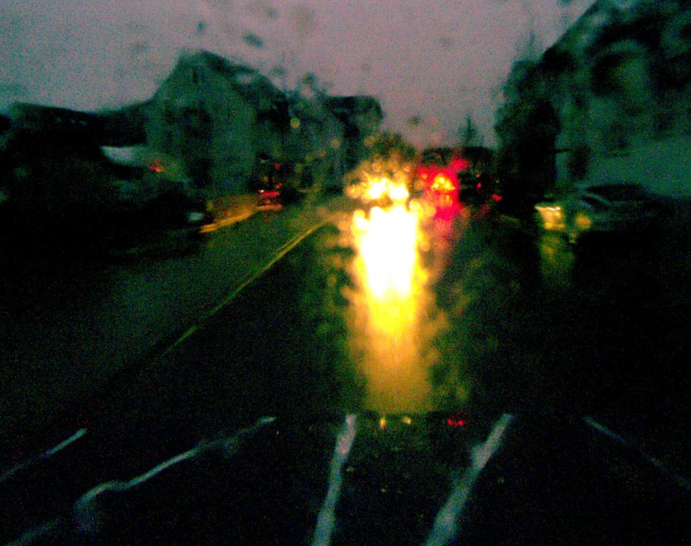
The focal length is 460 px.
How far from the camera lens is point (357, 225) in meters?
16.6

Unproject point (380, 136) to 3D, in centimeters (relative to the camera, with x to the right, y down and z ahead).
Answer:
(476, -1930, 6301)

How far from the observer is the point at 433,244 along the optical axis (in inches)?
458

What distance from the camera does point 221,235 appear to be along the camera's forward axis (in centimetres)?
1340

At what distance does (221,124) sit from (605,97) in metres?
29.6

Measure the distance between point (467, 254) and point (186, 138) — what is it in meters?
35.0

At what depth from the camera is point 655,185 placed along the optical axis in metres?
15.3

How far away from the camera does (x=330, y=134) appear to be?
55000mm

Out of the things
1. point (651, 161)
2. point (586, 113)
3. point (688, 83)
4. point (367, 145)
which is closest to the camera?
point (688, 83)

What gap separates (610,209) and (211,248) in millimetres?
9189

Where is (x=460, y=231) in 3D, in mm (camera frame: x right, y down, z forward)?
(3492, -1290, 14173)

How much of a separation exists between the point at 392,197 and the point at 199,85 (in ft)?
69.9

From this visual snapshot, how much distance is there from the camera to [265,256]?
1031 centimetres

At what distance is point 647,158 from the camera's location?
15576mm

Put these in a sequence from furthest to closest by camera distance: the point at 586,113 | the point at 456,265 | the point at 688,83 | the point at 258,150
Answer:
the point at 258,150, the point at 586,113, the point at 688,83, the point at 456,265

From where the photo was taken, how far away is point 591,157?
1972 cm

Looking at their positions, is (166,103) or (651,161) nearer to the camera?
(651,161)

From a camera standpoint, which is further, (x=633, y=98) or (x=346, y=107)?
(x=346, y=107)

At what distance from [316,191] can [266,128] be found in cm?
1095

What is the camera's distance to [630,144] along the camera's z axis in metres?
16.9

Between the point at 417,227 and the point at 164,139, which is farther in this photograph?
the point at 164,139

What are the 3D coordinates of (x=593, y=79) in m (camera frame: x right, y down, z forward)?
(10.80, -8.38, 18.82)

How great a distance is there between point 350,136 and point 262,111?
20.7 metres
